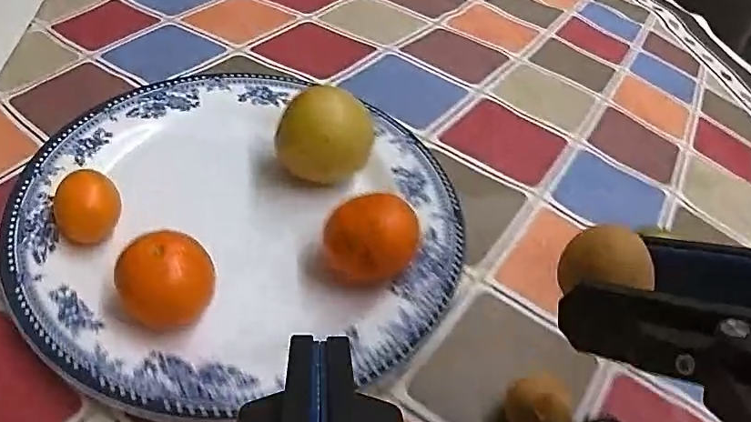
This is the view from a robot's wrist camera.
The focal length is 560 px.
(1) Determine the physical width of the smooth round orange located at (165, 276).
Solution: About 39 mm
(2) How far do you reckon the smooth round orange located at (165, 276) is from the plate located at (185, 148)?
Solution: About 111 mm
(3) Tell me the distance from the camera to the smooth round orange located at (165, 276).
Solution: About 202 mm
